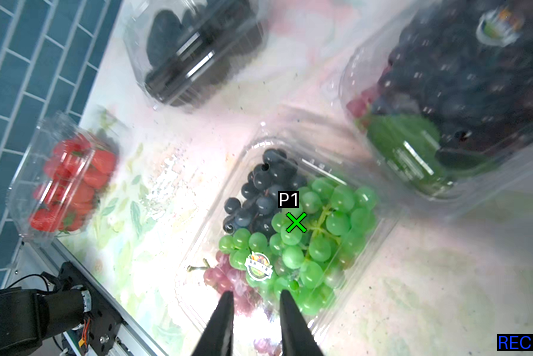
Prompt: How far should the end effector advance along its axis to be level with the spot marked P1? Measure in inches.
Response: 3.3 in

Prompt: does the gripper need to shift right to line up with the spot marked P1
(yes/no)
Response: Yes

